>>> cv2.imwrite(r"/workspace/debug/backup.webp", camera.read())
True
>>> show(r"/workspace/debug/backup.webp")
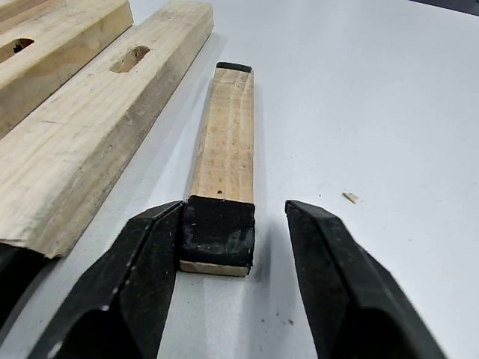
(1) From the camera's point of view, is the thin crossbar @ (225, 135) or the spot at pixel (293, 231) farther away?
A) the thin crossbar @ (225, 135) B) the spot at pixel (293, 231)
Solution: A) the thin crossbar @ (225, 135)
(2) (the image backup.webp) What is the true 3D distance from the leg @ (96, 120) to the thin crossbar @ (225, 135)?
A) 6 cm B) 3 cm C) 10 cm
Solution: A) 6 cm
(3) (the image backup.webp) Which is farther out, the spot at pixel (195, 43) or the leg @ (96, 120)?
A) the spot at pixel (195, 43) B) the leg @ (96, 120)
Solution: A) the spot at pixel (195, 43)
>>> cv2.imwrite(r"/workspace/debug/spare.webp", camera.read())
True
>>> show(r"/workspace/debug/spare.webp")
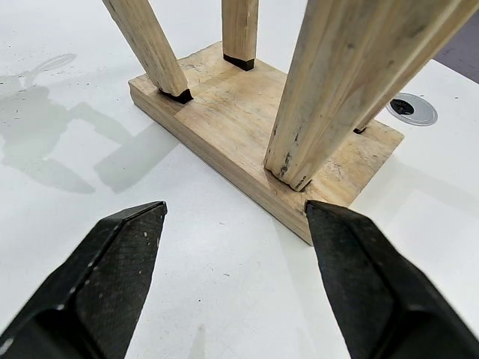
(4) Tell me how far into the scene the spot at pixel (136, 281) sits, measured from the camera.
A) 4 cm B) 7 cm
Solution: B) 7 cm
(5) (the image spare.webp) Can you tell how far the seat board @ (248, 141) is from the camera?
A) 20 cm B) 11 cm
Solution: A) 20 cm
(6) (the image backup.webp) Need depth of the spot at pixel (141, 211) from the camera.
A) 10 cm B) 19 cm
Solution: A) 10 cm
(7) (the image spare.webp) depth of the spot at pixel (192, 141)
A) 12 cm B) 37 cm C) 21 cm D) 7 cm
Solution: C) 21 cm
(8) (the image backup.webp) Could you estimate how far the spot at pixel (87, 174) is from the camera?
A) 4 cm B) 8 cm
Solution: B) 8 cm
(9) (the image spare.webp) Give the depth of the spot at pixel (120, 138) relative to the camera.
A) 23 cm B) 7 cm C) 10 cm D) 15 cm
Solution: A) 23 cm
